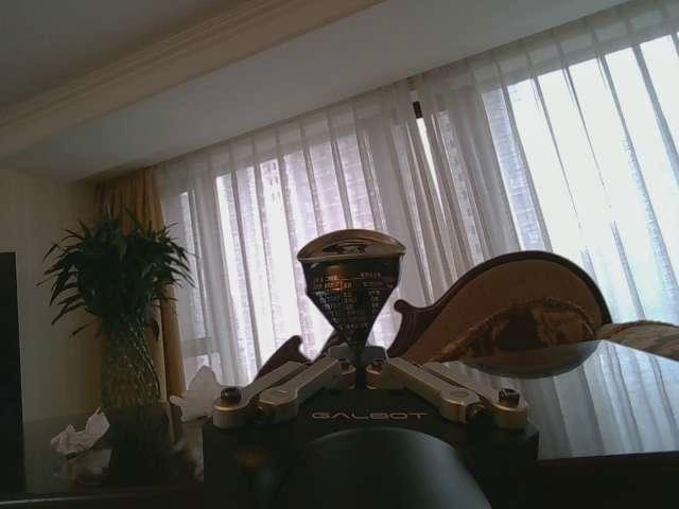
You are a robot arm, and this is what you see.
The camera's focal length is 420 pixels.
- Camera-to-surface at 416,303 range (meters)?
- ~2.47 m.
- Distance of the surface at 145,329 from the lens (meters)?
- ~2.36 m.
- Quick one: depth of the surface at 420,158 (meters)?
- ~2.57 m.
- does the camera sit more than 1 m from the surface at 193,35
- Yep.
